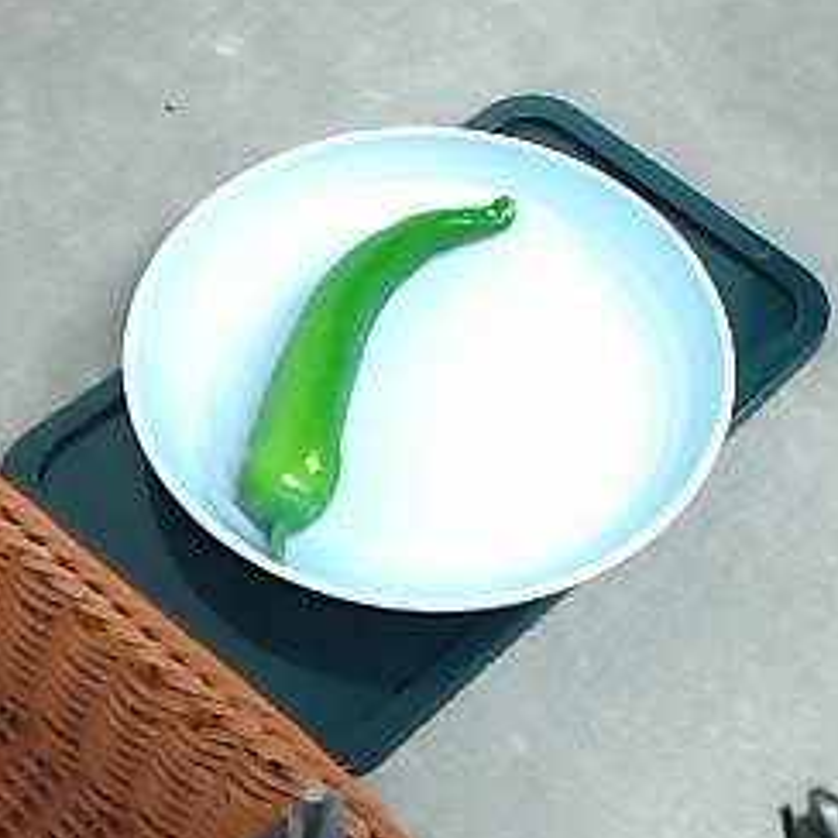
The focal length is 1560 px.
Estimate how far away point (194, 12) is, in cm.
63.0
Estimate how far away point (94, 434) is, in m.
0.515
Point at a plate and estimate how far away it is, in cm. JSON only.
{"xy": [551, 372], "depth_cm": 54.3}
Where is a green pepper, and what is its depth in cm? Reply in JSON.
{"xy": [290, 468], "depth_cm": 48.2}
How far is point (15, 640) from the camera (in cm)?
43.7
